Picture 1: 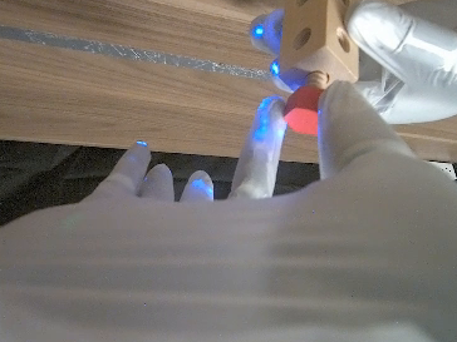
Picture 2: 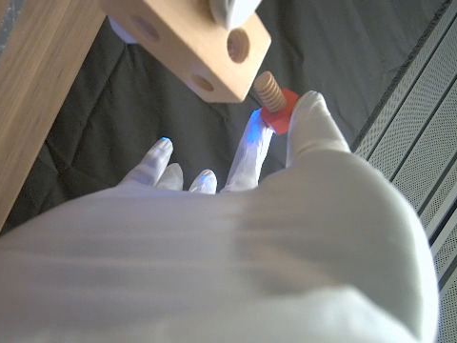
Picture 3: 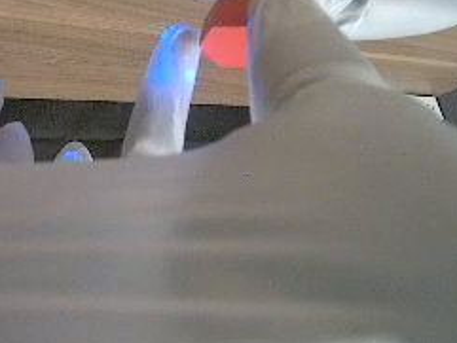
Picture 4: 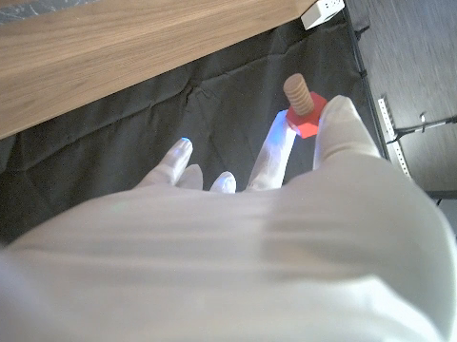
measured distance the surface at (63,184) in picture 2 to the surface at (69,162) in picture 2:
4.9 centimeters
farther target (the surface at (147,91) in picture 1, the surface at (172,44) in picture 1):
The surface at (147,91) in picture 1
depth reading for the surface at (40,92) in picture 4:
33.0 centimeters
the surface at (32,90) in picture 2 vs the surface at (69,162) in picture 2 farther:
The surface at (69,162) in picture 2
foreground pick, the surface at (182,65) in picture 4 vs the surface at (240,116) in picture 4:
The surface at (182,65) in picture 4
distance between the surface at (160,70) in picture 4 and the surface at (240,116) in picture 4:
24.5 centimeters
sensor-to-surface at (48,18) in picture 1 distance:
28.6 centimeters
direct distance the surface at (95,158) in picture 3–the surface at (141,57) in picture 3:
15.3 centimeters
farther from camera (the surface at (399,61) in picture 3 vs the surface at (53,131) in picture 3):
The surface at (399,61) in picture 3
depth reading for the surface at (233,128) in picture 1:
54.0 centimeters
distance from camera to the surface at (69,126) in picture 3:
54.4 centimeters
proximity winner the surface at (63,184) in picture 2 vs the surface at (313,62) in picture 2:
The surface at (63,184) in picture 2
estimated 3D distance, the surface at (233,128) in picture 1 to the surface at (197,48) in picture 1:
20.6 centimeters
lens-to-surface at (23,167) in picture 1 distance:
48.6 centimeters
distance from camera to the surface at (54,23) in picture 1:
29.2 centimeters
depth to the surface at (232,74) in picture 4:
62.8 centimeters
